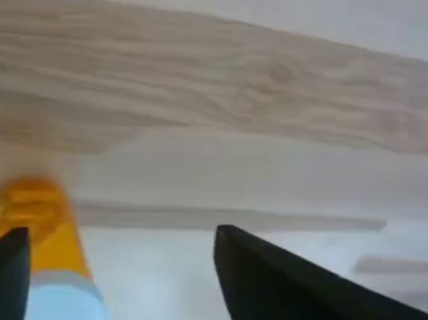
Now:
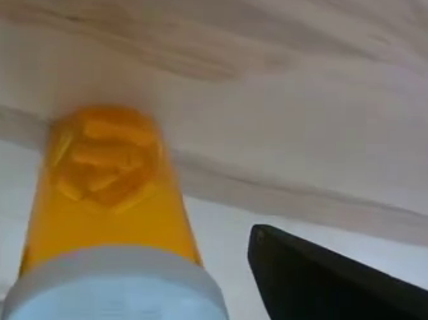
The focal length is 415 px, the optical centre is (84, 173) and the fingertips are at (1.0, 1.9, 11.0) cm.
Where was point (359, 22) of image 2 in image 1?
[172, 107]
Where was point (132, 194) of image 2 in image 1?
[50, 233]
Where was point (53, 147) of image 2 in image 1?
out of view
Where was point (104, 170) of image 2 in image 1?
[29, 221]
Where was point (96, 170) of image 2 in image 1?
[24, 221]
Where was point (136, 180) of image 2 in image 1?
[51, 224]
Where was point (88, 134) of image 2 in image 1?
[15, 200]
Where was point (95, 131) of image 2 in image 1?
[18, 198]
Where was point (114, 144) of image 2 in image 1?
[33, 204]
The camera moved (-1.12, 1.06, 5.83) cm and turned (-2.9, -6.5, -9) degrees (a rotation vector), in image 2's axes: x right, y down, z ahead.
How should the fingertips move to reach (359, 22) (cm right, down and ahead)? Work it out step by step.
In image 1: (172, 107)
Lens distortion: small
Corrected for the turn = (172, 107) rotated by (2.9, 6.5, 9) degrees = (235, 102)
Parallax in x = 235 - 359 = -124 px
Pixels from centre = 235 - 84 = 151 px
Depth = (focal length · move right - pixels from centre · move ahead) / parallax = (415 · (-1.12) - 151 · 5.83) / (-124) = (-464.8 - 880.33) / (-124) = -1345.13 / (-124) = 10.8 cm
Right of the camera ≈ 7.3 cm
Down from the camera ≈ -4.0 cm
Offset = (right, down, depth) - fingertips = (7.3, -4.0, 10.8) - (1.0, 1.9, 11.0) = (6.3, -5.9, -0.2) cm
Between the fingers? no
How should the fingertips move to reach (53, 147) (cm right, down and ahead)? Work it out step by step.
In image 1: out of view, so can't triangulate
Depth by eye ≈ 11.7 cm
Right of the camera = (x - centre x) · depth / focal length = (53 - 84) · 11.7 / 415 = -0.9 cm
Down from the camera = (y - centre y) · depth / focal length = (147 - 173) · 11.7 / 415 = -0.7 cm
Offset = (right, down, depth) - fingertips = (-0.9, -0.7, 11.7) - (1.0, 1.9, 11.0) = (-1.9, -2.6, 0.7) cm
Between the fingers? no
